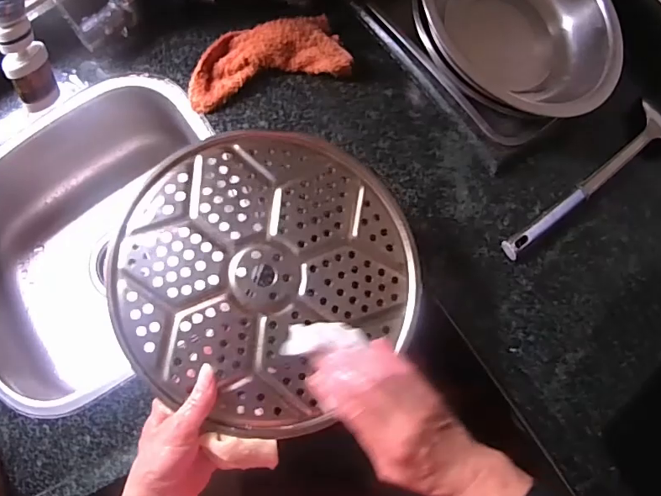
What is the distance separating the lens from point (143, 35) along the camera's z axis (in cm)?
62.0

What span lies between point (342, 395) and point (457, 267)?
0.23m

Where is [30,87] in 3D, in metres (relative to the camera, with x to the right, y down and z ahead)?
(-0.275, -0.143, 0.400)

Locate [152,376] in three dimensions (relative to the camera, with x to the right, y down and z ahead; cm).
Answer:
(-14.7, 10.8, 40.3)

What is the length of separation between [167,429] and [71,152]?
18.70 inches

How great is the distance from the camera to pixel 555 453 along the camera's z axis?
0.51 meters

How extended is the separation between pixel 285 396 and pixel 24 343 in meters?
0.44

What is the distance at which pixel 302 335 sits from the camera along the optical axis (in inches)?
16.65

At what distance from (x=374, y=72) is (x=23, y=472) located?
647 millimetres

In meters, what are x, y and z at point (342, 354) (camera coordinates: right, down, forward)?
(0.010, 0.088, 0.420)

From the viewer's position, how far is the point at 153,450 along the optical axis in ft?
1.21

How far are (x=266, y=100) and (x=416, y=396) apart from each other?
1.274 feet

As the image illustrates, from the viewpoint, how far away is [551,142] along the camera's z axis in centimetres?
64.7

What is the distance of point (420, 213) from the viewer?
581 mm

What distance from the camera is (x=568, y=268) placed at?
1.875 feet

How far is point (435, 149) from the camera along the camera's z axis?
598 mm

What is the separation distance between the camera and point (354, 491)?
0.98 metres
